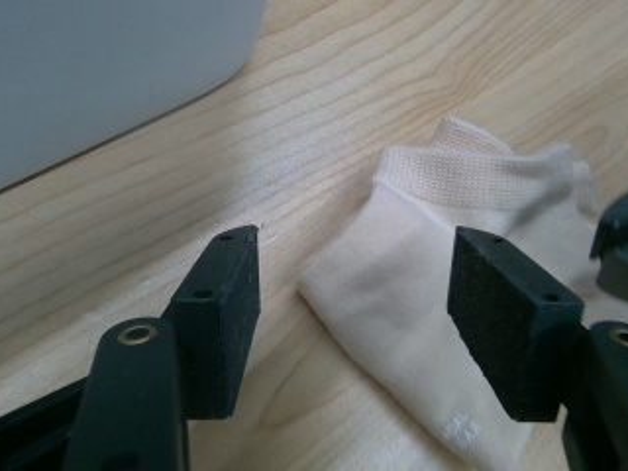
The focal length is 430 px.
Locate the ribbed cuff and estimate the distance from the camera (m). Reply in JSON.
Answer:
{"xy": [471, 167], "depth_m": 0.129}

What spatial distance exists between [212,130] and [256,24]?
0.037m

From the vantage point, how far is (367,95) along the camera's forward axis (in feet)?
0.555

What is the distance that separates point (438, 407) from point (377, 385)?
1.8cm

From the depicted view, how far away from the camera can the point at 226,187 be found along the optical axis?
0.138m

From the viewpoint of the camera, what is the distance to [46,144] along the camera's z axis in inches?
4.42

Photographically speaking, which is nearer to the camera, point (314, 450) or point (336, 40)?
point (314, 450)

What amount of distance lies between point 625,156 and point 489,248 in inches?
6.37

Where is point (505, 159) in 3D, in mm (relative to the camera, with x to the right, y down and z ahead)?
(58, -23, 130)

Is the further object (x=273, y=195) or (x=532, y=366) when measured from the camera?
(x=273, y=195)

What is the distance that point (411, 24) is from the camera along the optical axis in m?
0.193

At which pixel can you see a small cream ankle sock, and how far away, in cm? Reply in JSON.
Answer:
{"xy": [432, 295], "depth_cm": 11.8}

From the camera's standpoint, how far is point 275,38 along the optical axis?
0.169 meters

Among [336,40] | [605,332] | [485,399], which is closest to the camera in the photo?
[605,332]

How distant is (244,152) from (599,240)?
0.107 meters

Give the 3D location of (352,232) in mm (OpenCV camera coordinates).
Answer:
(11, -1, 120)

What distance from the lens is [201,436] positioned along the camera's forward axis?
0.357 ft

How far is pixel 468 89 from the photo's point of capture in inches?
7.31

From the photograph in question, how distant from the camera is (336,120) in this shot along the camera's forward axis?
16.0 centimetres

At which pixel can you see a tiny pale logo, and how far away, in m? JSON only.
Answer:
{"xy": [460, 428], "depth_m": 0.112}
